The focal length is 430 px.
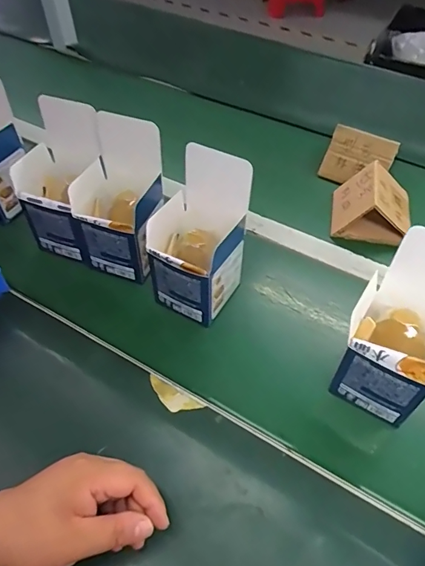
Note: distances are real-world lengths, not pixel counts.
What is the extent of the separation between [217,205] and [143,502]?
0.31 meters

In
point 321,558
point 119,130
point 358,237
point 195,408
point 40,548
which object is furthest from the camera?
point 358,237

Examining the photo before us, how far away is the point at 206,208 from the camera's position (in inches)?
19.88

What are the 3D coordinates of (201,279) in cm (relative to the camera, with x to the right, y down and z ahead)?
(-1.2, -0.4, 45.8)

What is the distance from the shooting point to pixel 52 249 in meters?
0.58

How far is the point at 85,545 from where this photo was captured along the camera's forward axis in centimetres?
31.8

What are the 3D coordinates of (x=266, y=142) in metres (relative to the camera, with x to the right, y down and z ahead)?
(0.127, -0.335, 1.011)

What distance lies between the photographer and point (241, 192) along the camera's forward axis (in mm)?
460

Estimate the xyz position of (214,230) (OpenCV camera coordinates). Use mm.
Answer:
(3, -62, 501)

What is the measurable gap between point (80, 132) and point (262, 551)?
51.4cm

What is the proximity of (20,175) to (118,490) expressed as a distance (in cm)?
42.6

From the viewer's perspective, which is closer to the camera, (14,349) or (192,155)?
(192,155)

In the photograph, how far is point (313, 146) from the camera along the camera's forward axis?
40.15 inches

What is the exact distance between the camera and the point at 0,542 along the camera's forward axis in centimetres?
30.7

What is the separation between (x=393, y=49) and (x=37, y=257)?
2428 mm

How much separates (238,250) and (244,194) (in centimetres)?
6.9

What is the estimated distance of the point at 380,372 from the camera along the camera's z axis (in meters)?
0.40

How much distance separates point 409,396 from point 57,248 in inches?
18.12

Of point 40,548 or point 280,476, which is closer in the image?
point 40,548

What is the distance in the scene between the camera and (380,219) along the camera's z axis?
59.8 cm

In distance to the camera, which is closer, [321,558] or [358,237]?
[321,558]

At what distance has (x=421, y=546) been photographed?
1.241ft

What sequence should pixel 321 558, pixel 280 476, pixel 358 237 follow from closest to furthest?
pixel 321 558
pixel 280 476
pixel 358 237
